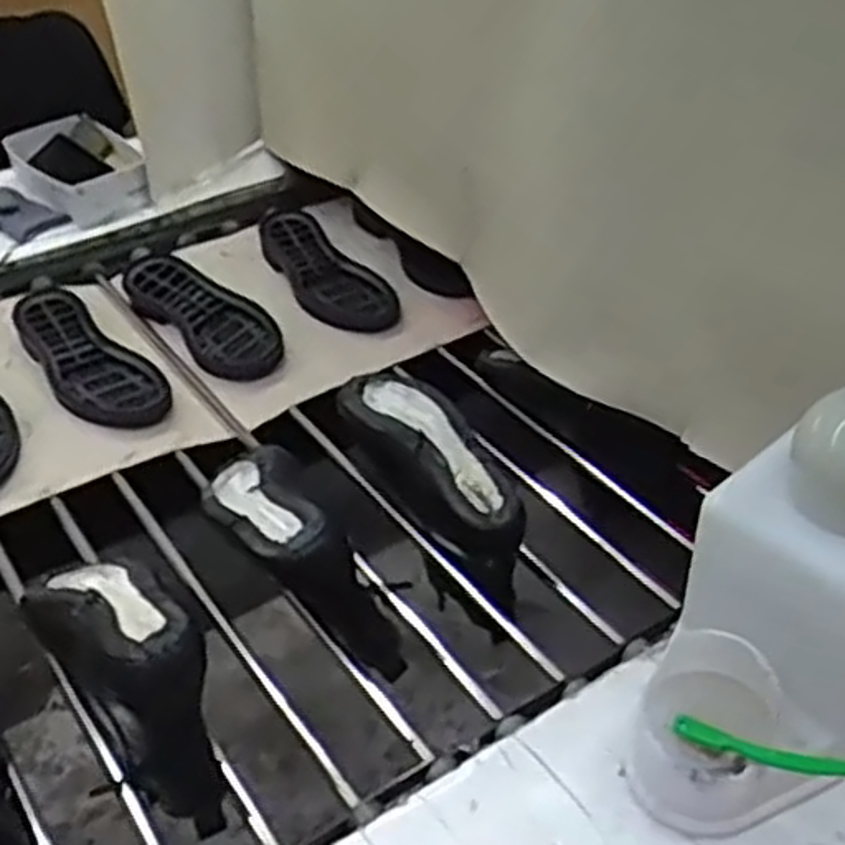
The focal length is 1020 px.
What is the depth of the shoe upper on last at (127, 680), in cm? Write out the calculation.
Opposite edges: (50, 573), (223, 829)
Real span ≈ 21.1 cm
Span in the image = sqrt((223 - 50)^2 + (829 - 573)^2) = 309 px
Distance = focal length * real span / span in the image = 1020 * 21.1 / 309 = 69.7 cm
